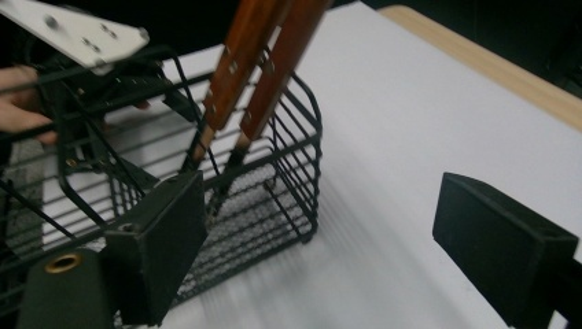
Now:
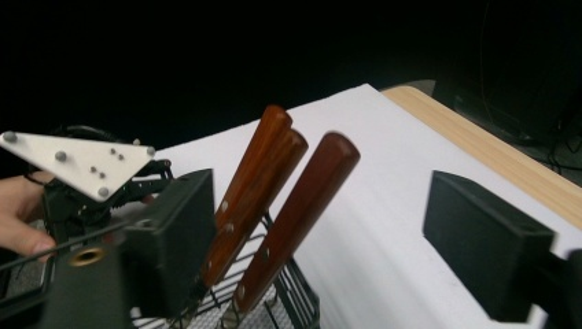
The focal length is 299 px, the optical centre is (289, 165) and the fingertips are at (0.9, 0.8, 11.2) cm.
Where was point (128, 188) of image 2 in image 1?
[122, 82]
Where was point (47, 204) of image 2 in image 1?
[42, 89]
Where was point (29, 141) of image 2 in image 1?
[15, 3]
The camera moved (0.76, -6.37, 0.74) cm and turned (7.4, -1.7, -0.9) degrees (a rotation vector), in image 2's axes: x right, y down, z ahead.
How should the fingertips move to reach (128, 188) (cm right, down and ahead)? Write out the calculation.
Match in image 1: (122, 82)
Lens distortion: small
With the camera's turn undone = (122, 82) rotated by (-7.4, 1.7, 0.9) degrees = (139, 121)
Shift in y = 121 - 188 = -67 px
Pixels from centre = 121 - 165 = -44 px
Depth = (focal length · move down - pixels from centre · move ahead) / shift = (299 · (-6.37) - (-44) · 0.74) / (-67) = (-1904.63 - (-32.56)) / (-67) = -1872.07 / (-67) = 27.9 cm
Right of the camera ≈ -15.2 cm
Down from the camera ≈ 2.2 cm
Offset = (right, down, depth) - fingertips = (-15.2, 2.2, 27.9) - (0.9, 0.8, 11.2) = (-16.1, 1.4, 16.7) cm
Is that point where the fingertips would close? no
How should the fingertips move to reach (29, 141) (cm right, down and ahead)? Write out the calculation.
Match in image 1: (15, 3)
Lens distortion: small
With the camera's turn undone = (15, 3) rotated by (-7.4, 1.7, 0.9) degrees = (48, 49)
Shift in y = 49 - 141 = -92 px
Pixels from centre = 49 - 165 = -116 px
Depth = (focal length · move down - pixels from centre · move ahead) / shift = (299 · (-6.37) - (-116) · 0.74) / (-92) = (-1904.63 - (-85.84)) / (-92) = -1818.79 / (-92) = 19.8 cm
Right of the camera ≈ -17.4 cm
Down from the camera ≈ -1.6 cm
Offset = (right, down, depth) - fingertips = (-17.4, -1.6, 19.8) - (0.9, 0.8, 11.2) = (-18.3, -2.4, 8.6) cm
Is that point where the fingertips would close? no
